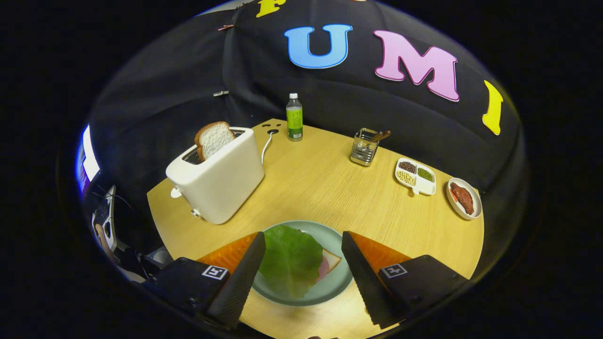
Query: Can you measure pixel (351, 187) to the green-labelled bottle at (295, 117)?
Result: Approximately 34.8 centimeters
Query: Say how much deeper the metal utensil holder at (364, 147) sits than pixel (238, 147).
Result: Approximately 14.2 centimeters
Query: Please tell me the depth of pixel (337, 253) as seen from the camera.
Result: Approximately 25.6 centimeters
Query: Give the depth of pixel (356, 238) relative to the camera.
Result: Approximately 12.5 centimeters
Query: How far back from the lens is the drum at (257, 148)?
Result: Not visible
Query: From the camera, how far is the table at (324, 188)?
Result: Approximately 41.1 centimeters
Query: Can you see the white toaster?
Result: Yes
